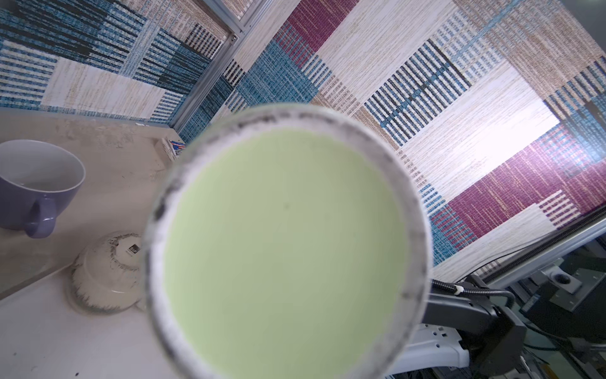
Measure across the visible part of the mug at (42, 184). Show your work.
Actual span: about 13.3 cm
Opposite edges: (42, 141), (42, 237)
Span in the image = 237 - 141 = 96 px
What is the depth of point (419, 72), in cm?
56.5
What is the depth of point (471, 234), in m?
0.603
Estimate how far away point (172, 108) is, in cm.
72.6
